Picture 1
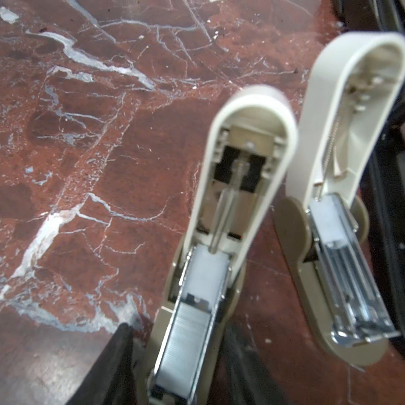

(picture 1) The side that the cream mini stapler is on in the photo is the right.
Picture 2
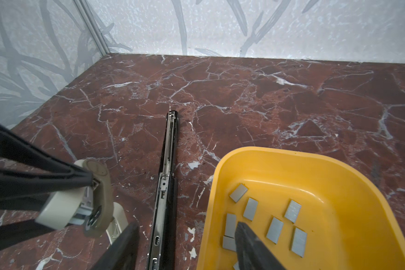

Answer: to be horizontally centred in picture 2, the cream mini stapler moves right.
